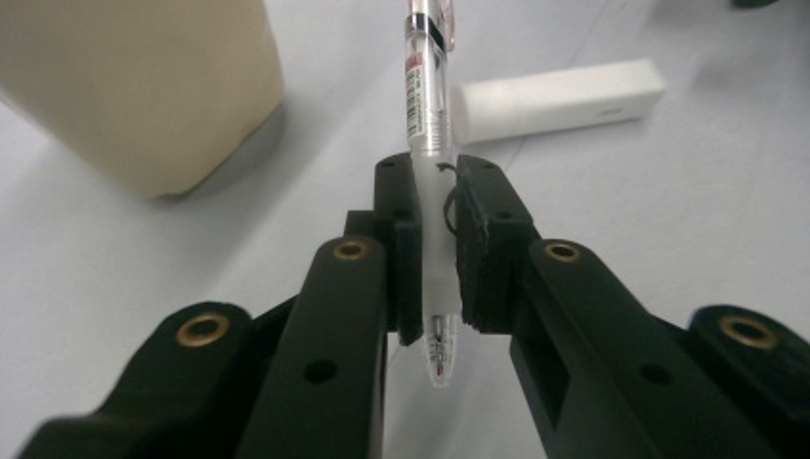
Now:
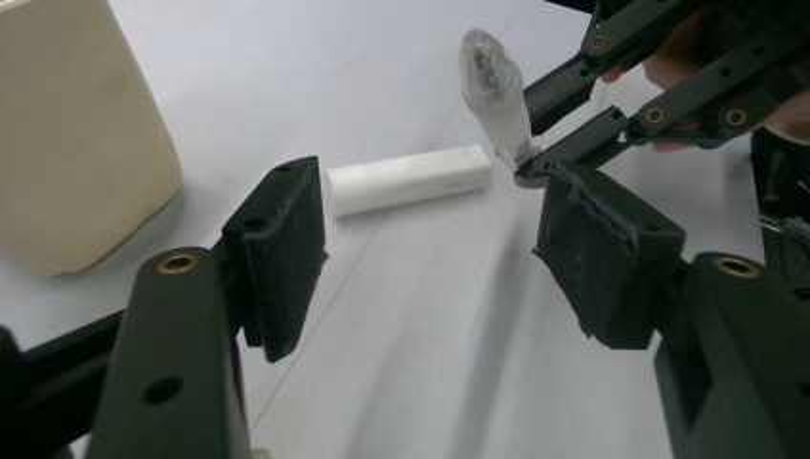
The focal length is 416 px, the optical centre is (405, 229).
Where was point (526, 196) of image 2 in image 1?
[698, 130]
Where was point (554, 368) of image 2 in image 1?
hidden
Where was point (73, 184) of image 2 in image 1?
[175, 92]
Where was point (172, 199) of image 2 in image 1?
[273, 114]
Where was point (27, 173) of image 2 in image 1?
[126, 76]
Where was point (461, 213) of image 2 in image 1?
[613, 148]
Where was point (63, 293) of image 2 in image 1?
[167, 216]
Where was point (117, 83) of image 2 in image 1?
out of view
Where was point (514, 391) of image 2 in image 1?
hidden
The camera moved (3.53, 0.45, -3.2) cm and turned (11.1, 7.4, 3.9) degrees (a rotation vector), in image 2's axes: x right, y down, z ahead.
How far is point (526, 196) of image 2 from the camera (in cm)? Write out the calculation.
In image 1: (698, 130)
Lens distortion: small
With the camera's turn undone = (698, 130) rotated by (-11.1, -7.4, -3.9) degrees = (613, 201)
Disparity in x = 613 - 526 = 87 px
Pixels from centre = 613 - 405 = 208 px
Depth = (focal length · move right - pixels from centre · move ahead) / disparity = (416 · 3.53 - 208 · (-3.2)) / 87 = (1468.48 - (-665.6)) / 87 = 2134.08 / 87 = 24.5 cm
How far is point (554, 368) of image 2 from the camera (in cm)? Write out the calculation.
In image 1: hidden, so can't triangulate
Estimated depth ≈ 18.2 cm
